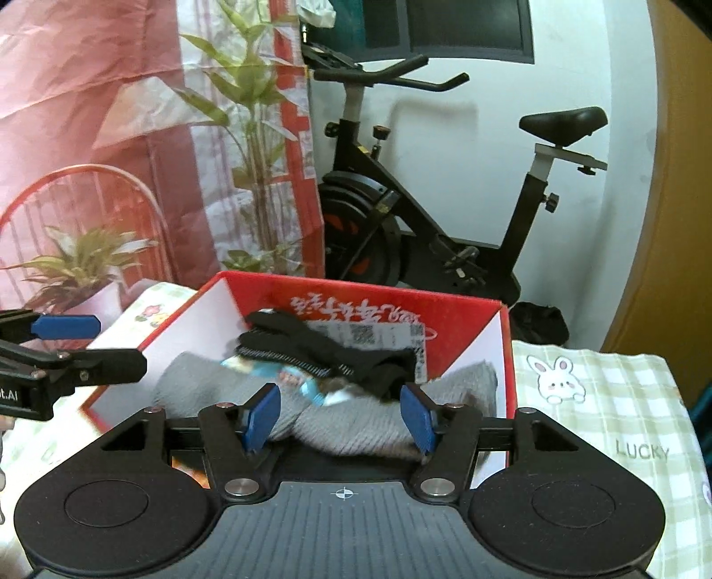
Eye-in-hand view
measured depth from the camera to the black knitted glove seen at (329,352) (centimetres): 29.8
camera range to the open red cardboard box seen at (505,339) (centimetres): 24.1
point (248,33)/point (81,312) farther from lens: point (248,33)
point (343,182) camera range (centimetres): 102.5
